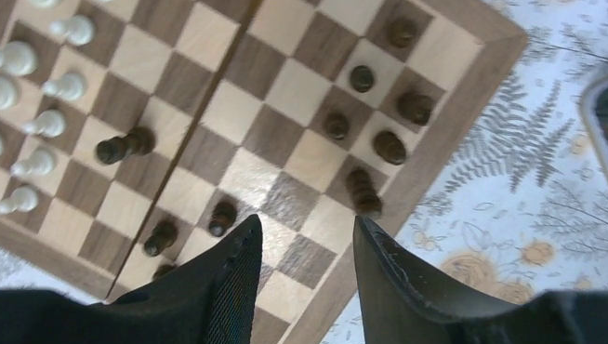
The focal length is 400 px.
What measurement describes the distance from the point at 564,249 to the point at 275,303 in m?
0.21

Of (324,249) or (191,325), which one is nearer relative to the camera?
(191,325)

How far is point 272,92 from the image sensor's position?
240 millimetres

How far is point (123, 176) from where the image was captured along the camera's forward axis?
0.838ft

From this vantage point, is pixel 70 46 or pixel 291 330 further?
pixel 291 330

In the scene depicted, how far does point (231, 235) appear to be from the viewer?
0.12 metres

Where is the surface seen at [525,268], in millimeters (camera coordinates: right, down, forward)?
(161, 70, 287)

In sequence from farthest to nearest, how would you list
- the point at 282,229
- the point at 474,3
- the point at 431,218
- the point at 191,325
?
the point at 431,218 > the point at 282,229 > the point at 474,3 > the point at 191,325

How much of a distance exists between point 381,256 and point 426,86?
6.41 inches

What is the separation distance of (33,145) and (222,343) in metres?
0.24

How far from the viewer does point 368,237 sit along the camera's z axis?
115mm

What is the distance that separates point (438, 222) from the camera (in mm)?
282

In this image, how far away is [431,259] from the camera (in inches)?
11.38

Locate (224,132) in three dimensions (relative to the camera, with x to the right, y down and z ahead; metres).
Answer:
(-0.048, -0.024, 0.246)

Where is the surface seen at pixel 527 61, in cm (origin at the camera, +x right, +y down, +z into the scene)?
(14.4, -7.1, 25.4)

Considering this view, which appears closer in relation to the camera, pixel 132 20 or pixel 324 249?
pixel 132 20

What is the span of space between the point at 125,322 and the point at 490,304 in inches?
2.36

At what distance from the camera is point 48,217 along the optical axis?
0.868 ft

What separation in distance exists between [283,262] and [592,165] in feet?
0.72

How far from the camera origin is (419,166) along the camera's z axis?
248mm

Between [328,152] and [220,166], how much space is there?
0.07 metres

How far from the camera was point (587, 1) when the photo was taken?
245 mm

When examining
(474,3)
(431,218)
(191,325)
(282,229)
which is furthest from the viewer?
(431,218)
